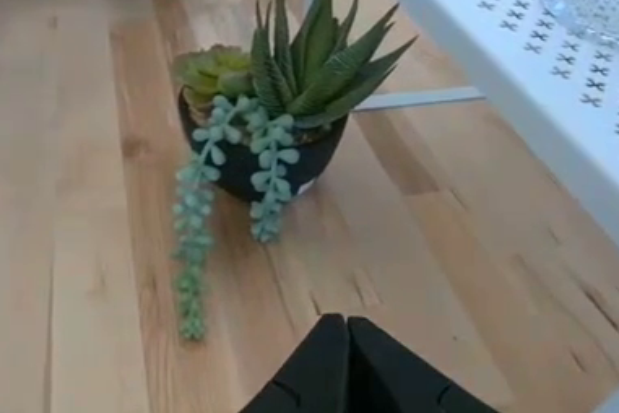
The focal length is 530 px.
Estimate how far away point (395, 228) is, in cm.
33.6
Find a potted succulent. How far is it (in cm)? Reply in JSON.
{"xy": [268, 98], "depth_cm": 27.8}
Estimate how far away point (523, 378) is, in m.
0.272
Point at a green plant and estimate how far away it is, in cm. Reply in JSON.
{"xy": [319, 73], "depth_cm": 27.1}
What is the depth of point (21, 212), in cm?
32.0
